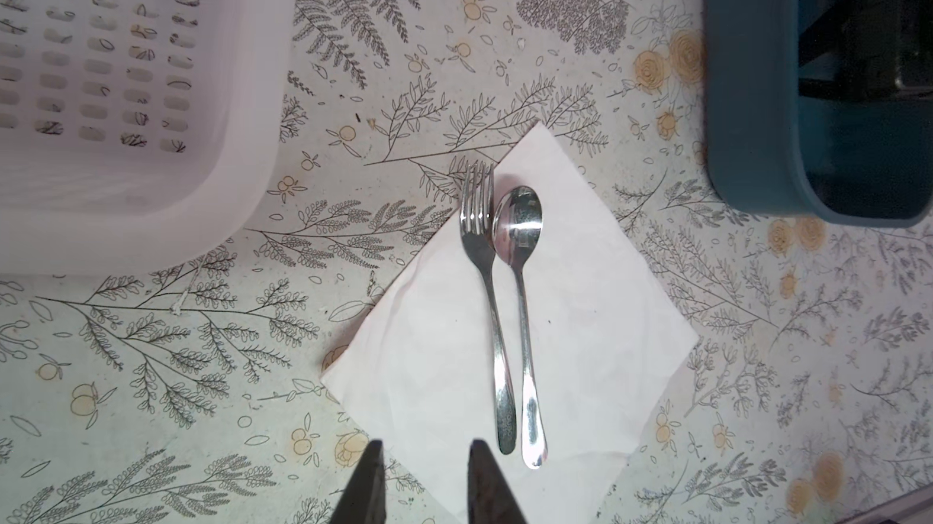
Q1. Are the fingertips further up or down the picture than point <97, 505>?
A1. Up.

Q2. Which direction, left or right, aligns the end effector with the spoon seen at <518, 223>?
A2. right

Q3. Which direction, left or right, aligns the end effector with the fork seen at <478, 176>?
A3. right

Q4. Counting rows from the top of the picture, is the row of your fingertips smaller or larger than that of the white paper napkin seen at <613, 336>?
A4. Larger.

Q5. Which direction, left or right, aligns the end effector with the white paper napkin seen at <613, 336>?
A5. right

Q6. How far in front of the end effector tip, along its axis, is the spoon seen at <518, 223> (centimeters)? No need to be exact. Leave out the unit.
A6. 15

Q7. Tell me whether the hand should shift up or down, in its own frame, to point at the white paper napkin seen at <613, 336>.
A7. down

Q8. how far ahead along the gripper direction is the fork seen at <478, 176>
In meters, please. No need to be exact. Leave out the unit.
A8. 0.17

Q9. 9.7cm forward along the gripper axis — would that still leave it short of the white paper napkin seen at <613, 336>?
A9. Yes.

